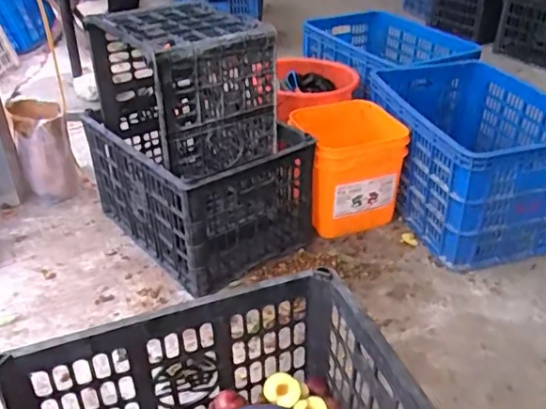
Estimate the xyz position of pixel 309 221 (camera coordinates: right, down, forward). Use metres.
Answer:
(0.089, 0.041, 1.344)

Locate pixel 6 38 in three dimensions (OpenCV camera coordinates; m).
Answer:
(-1.161, -0.725, 2.478)

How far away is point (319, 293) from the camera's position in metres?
0.865

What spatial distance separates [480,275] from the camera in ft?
4.074

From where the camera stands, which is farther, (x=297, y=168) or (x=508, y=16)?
(x=508, y=16)

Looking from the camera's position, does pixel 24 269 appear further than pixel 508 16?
No

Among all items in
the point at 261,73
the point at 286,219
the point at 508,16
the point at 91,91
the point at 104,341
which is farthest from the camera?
the point at 508,16

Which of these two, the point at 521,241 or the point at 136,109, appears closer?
the point at 521,241

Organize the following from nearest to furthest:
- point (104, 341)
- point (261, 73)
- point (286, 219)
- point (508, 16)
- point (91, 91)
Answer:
1. point (104, 341)
2. point (261, 73)
3. point (286, 219)
4. point (91, 91)
5. point (508, 16)

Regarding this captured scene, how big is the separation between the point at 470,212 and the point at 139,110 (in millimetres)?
844

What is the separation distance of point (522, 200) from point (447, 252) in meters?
0.198

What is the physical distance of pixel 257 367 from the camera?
2.919ft

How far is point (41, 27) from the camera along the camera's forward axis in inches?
102.75

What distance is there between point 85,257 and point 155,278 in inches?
7.44

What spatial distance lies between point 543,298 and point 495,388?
288 mm

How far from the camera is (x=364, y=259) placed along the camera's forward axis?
1311 mm

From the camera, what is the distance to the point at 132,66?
132.0 centimetres

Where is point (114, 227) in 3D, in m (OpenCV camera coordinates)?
(-0.398, 0.057, 1.423)

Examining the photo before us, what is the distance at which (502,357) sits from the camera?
1.050 m

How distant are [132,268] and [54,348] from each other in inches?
21.87

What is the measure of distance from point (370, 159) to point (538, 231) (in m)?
0.425

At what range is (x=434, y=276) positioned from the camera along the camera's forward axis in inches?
49.17

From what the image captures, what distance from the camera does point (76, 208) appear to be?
1.523 meters
